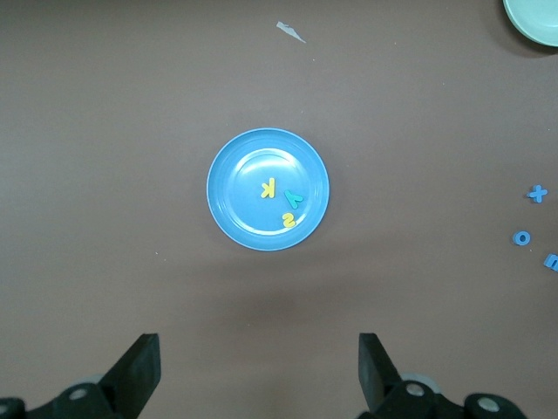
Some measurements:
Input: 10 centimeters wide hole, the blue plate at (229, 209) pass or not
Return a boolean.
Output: false
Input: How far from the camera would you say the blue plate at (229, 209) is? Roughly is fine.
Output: I'd estimate 56 centimeters.
